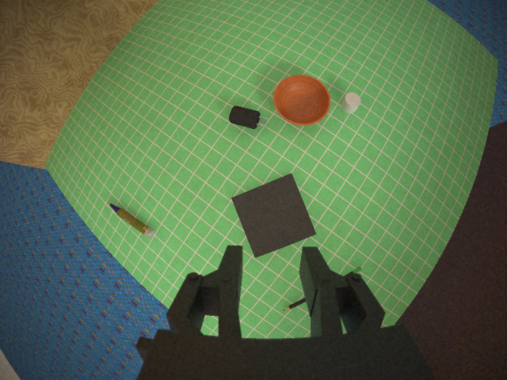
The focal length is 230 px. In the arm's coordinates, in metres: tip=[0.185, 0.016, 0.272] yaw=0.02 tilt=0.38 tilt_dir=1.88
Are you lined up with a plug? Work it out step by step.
Plug: at (245, 117)
Where the gripper would land: (279, 227)
Gap right in the picture ≈ -0.054 m
Gap up in the picture ≈ 0.171 m
Picture right, in the arm's axes = (cos(yaw), sin(yaw)) = (cos(0.02), sin(0.02)) = (1.000, 0.020)
Picture up, in the arm's axes = (-sin(yaw), cos(yaw)) = (-0.020, 1.000)
Move = gap right · picture right + gap up · picture up = -0.054 · (1.000, 0.020) + 0.171 · (-0.020, 1.000) = (-0.057, 0.170) m
Target = tip + move = (0.185, 0.016) + (-0.057, 0.170) = (0.128, 0.186) m
Distance to move = √((-0.057)² + 0.170²) = 0.179 m
Lined up (within 0.02 m)? 0.179 ≥ 0.02, so no
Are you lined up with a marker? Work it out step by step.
Marker: at (133, 221)
Where the gripper would land: (279, 227)
Gap right in the picture ≈ -0.257 m
Gap up in the picture ≈ -0.003 m
Picture right, in the arm's axes = (cos(yaw), sin(yaw)) = (cos(0.02), sin(0.02)) = (1.000, 0.020)
Picture up, in the arm's axes = (-sin(yaw), cos(yaw)) = (-0.020, 1.000)
Move = gap right · picture right + gap up · picture up = -0.257 · (1.000, 0.020) + (-0.003) · (-0.020, 1.000) = (-0.257, -0.008) m
Target = tip + move = (0.185, 0.016) + (-0.257, -0.008) = (-0.072, 0.008) m
Distance to move = √((-0.257)² + (-0.008)²) = 0.257 m
Lined up (within 0.02 m)? 0.257 ≥ 0.02, so no
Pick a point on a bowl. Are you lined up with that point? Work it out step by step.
Bowl: at (302, 100)
Where the gripper would land: (279, 227)
Gap right in the picture ≈ 0.037 m
Gap up in the picture ≈ 0.211 m
Picture right, in the arm's axes = (cos(yaw), sin(yaw)) = (cos(0.02), sin(0.02)) = (1.000, 0.020)
Picture up, in the arm's axes = (-sin(yaw), cos(yaw)) = (-0.020, 1.000)
Move = gap right · picture right + gap up · picture up = 0.037 · (1.000, 0.020) + 0.211 · (-0.020, 1.000) = (0.033, 0.212) m
Target = tip + move = (0.185, 0.016) + (0.033, 0.212) = (0.218, 0.228) m
Distance to move = √(0.033² + 0.212²) = 0.215 m
Lined up (within 0.02 m)? 0.215 ≥ 0.02, so no
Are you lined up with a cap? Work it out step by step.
Cap: at (351, 102)
Where the gripper would land: (279, 227)
Gap right in the picture ≈ 0.116 m
Gap up in the picture ≈ 0.200 m
Picture right, in the arm's axes = (cos(yaw), sin(yaw)) = (cos(0.02), sin(0.02)) = (1.000, 0.020)
Picture up, in the arm's axes = (-sin(yaw), cos(yaw)) = (-0.020, 1.000)
Move = gap right · picture right + gap up · picture up = 0.116 · (1.000, 0.020) + 0.200 · (-0.020, 1.000) = (0.112, 0.202) m
Target = tip + move = (0.185, 0.016) + (0.112, 0.202) = (0.297, 0.218) m
Distance to move = √(0.112² + 0.202²) = 0.231 m
Lined up (within 0.02 m)? 0.231 ≥ 0.02, so no
